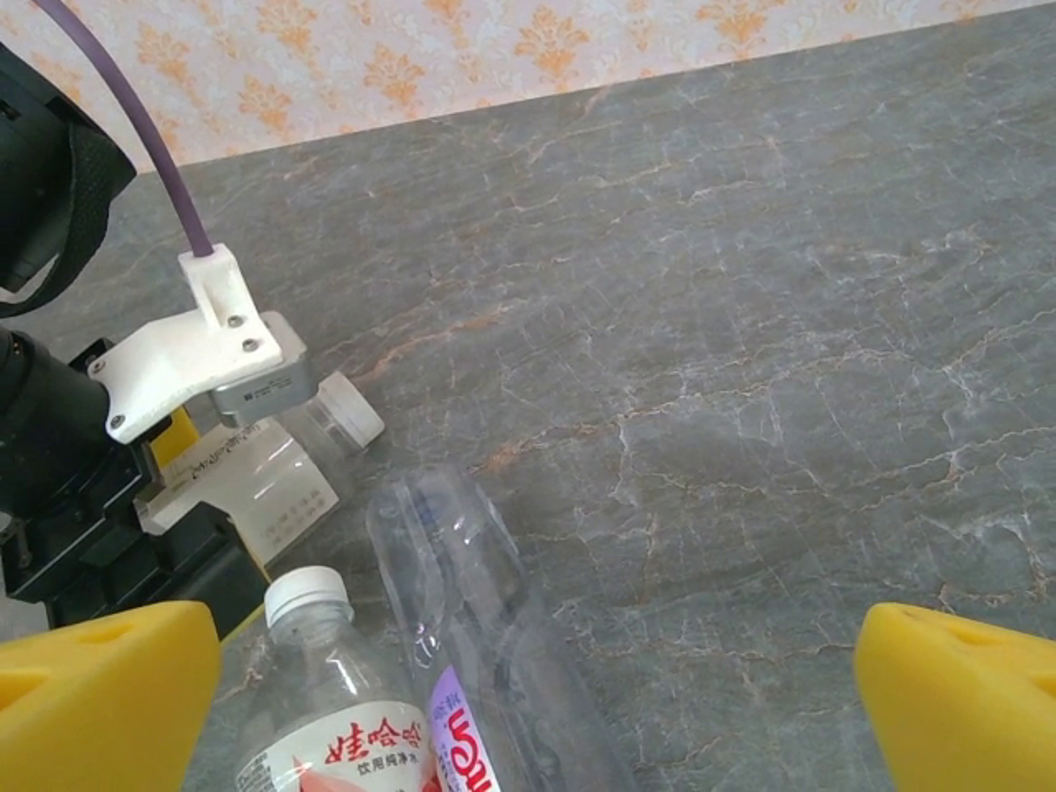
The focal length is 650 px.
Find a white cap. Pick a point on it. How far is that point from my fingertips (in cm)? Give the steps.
Where the fingertips would meet: at (537, 633), depth: about 9.3 cm
White cap: at (309, 584), depth: about 26.8 cm
Ahead = object depth - fingertip depth = 26.8 - 9.3 = 17.5 cm
Right of the fingertips: about -9.4 cm
Down from the fingertips: about 4.6 cm
Distance = sqrt(ahead^2 + right^2 + down^2) = sqrt(17.5^2 + (-9.4)^2 + 4.6^2) = 20.4 cm
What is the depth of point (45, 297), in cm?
21.7
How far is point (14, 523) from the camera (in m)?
0.234
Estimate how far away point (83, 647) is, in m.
0.075
